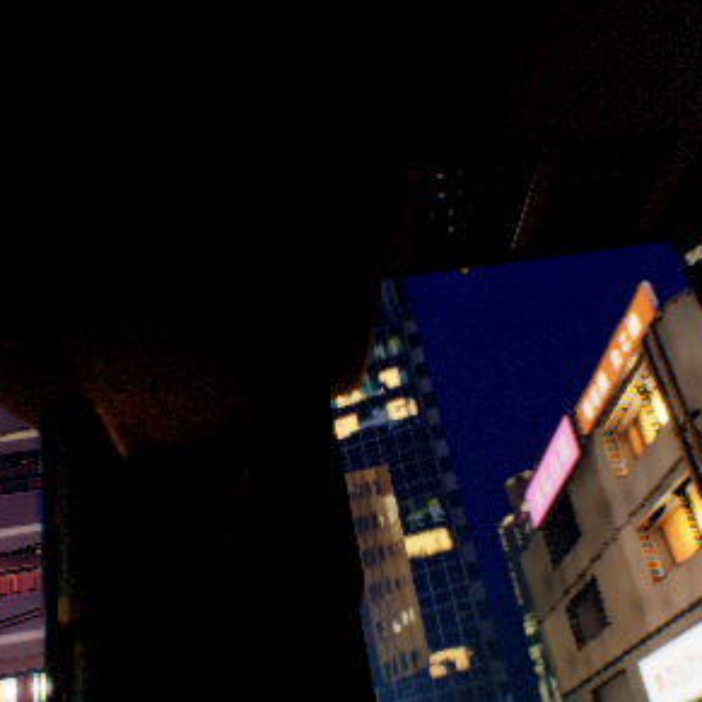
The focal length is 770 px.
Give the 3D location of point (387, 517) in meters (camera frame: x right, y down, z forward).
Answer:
(2.39, 10.91, 47.91)

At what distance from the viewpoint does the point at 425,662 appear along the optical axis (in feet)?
138

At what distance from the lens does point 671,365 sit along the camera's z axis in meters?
17.6

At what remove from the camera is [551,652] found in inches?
1114

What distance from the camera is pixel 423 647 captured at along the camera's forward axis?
140ft

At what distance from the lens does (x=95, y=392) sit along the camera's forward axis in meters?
7.39

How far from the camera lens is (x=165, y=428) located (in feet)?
26.6

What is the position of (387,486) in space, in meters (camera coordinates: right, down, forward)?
(2.41, 9.03, 48.72)

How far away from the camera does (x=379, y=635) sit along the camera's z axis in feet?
149

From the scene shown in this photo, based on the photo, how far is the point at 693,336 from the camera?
668 inches

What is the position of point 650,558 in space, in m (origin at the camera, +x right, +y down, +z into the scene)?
(8.02, 5.63, 19.70)

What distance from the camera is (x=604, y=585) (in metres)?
22.5
